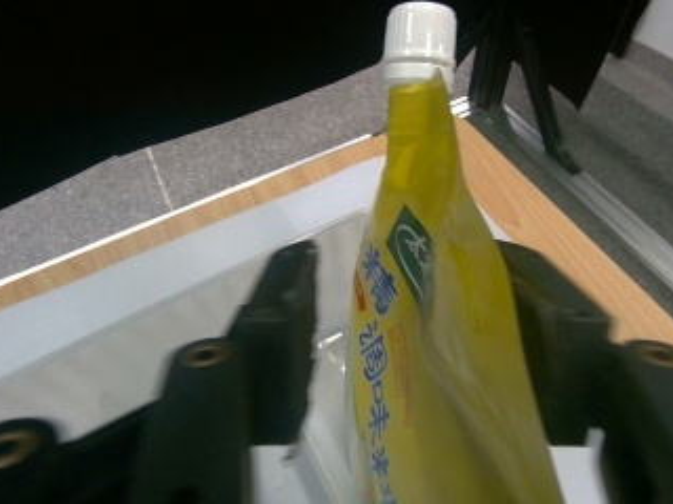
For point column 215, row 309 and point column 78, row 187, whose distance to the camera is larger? Point column 78, row 187 is the more distant one.
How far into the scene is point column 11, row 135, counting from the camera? 98.7 cm, roughly.
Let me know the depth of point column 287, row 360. Roughly 7.5 cm from the viewpoint.
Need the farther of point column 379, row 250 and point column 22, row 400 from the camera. Point column 22, row 400 is deeper.
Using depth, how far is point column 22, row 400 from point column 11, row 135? They're about 99.5 cm apart.
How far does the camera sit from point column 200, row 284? Roughly 22.0 cm from the viewpoint.
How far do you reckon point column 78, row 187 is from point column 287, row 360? About 142.7 cm apart.
